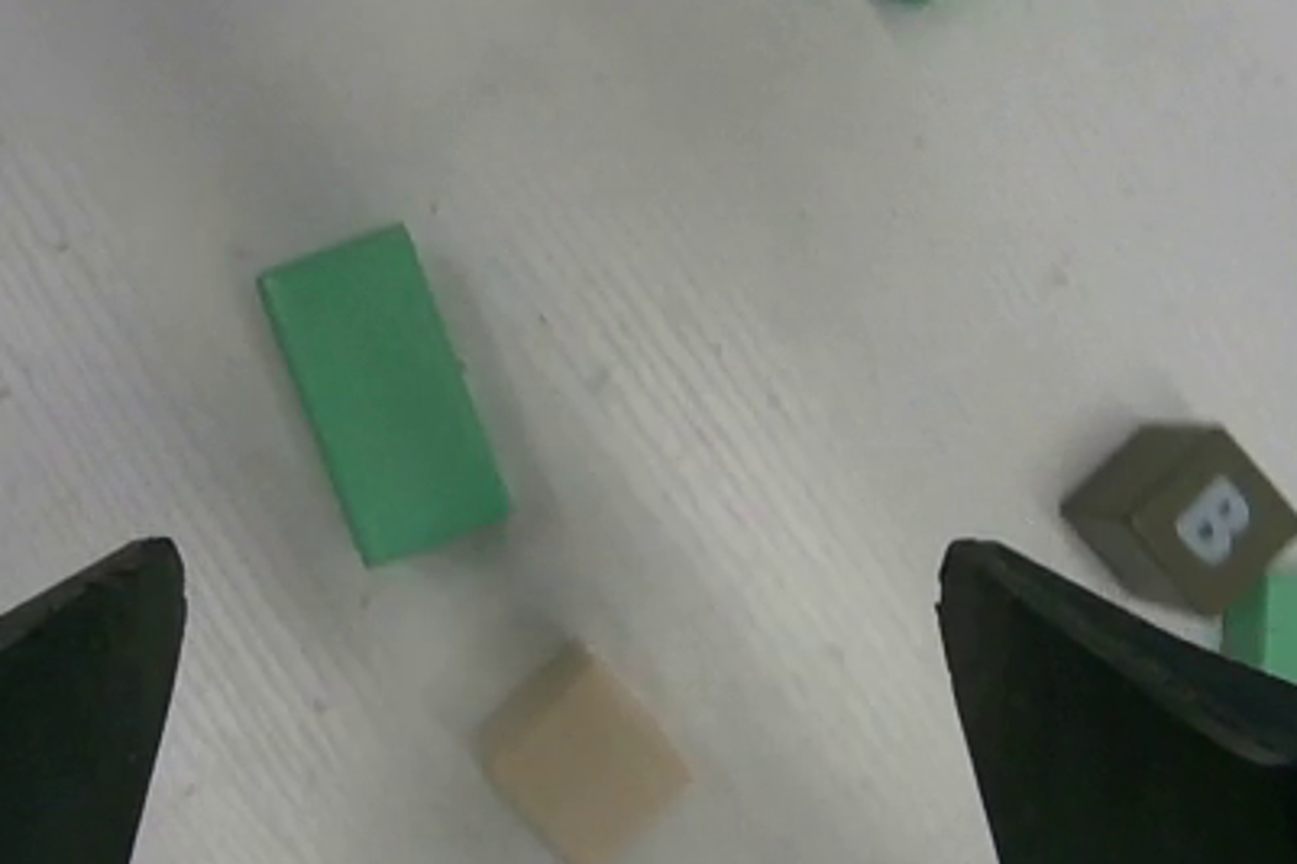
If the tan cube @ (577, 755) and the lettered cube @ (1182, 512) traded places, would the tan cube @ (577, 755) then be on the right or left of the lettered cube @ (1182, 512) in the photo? right
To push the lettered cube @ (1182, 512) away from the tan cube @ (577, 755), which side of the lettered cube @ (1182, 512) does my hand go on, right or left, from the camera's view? left
